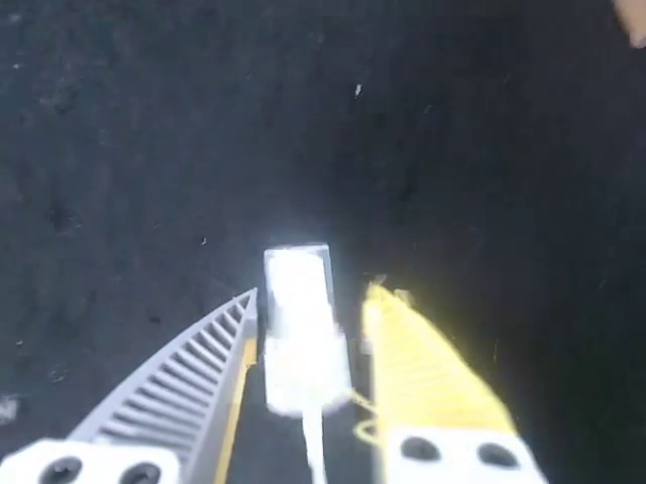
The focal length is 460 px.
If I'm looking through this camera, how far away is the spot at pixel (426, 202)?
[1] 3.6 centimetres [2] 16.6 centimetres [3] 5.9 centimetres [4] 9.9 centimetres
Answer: [2] 16.6 centimetres
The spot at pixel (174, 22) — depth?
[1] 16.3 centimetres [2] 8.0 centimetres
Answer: [1] 16.3 centimetres
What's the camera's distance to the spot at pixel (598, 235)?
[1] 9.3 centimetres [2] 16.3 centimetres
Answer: [2] 16.3 centimetres
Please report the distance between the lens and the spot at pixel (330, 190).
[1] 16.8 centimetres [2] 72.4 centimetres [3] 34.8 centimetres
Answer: [1] 16.8 centimetres
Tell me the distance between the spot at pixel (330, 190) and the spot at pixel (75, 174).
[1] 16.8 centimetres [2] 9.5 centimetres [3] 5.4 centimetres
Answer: [2] 9.5 centimetres
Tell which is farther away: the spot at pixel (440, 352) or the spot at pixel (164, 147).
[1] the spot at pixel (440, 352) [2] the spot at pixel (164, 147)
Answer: [2] the spot at pixel (164, 147)
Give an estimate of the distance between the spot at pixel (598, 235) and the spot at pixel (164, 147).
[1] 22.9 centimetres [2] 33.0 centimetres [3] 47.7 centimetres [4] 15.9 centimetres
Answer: [4] 15.9 centimetres
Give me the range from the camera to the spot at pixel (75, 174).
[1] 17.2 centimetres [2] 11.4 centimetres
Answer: [1] 17.2 centimetres
